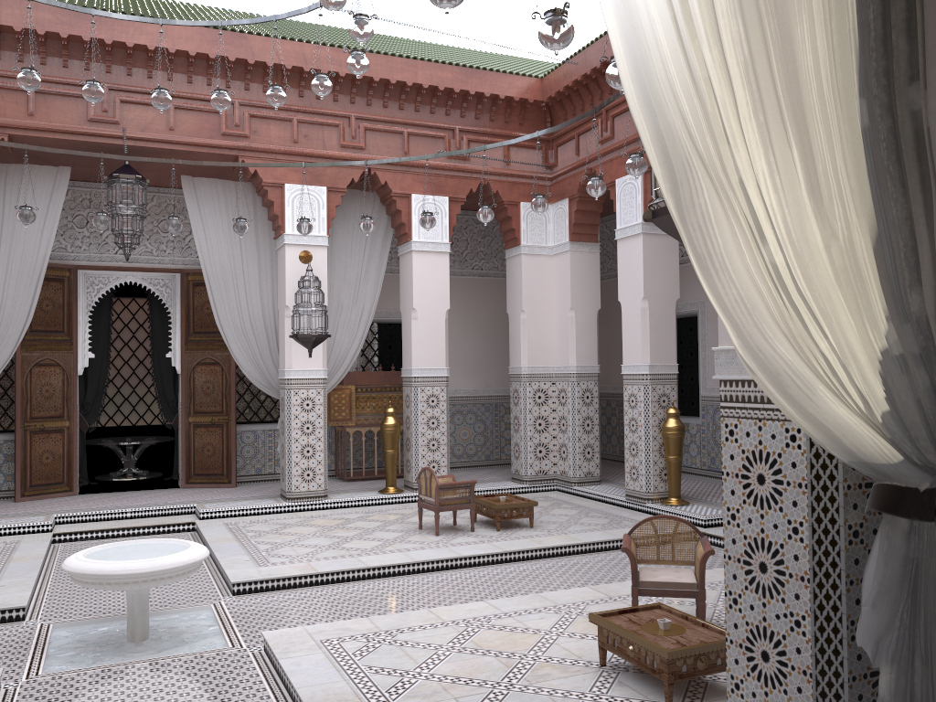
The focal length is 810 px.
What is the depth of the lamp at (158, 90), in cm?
318.6
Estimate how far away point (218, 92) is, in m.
3.164
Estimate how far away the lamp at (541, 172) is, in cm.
352.6
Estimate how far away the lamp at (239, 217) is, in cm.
396.5
